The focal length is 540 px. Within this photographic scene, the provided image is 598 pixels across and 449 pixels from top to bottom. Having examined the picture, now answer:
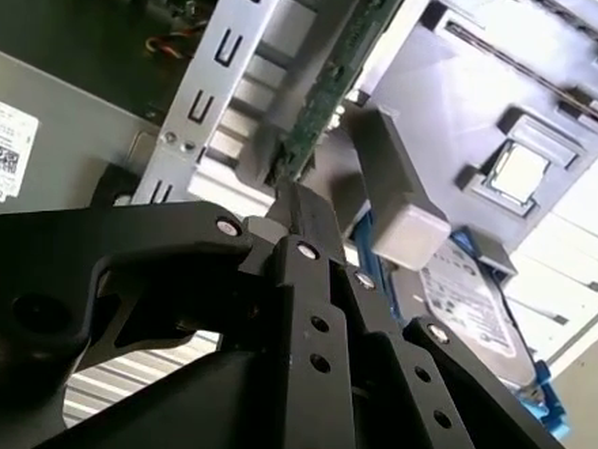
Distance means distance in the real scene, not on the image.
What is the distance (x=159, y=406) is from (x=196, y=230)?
4.7 centimetres

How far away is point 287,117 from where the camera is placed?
354 mm

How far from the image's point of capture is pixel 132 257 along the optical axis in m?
0.092

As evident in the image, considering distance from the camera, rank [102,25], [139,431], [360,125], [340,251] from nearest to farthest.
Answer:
[139,431] → [340,251] → [102,25] → [360,125]

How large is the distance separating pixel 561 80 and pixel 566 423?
206 millimetres

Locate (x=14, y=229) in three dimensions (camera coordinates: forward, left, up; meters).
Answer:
(0.080, 0.043, -0.001)

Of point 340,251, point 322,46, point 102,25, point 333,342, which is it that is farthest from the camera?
point 322,46

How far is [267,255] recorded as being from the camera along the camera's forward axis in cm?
12.2

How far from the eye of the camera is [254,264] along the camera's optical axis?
116 mm

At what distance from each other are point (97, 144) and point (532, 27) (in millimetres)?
265

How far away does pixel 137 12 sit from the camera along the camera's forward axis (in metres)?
0.302

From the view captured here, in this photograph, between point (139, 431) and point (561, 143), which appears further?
point (561, 143)

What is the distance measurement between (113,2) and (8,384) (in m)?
0.279

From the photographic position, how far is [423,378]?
0.309ft

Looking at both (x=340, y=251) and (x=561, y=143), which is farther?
(x=561, y=143)

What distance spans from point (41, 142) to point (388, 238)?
149mm

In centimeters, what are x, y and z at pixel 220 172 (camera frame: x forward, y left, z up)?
(38.2, 5.6, 3.7)

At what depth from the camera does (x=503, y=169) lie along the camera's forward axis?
1.205 feet

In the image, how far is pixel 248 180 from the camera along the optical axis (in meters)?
0.382

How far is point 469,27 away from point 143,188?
0.224 meters

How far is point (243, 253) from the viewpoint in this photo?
0.376 feet

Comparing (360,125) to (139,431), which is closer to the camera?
(139,431)

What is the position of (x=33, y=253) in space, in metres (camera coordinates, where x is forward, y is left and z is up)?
(0.077, 0.039, -0.004)
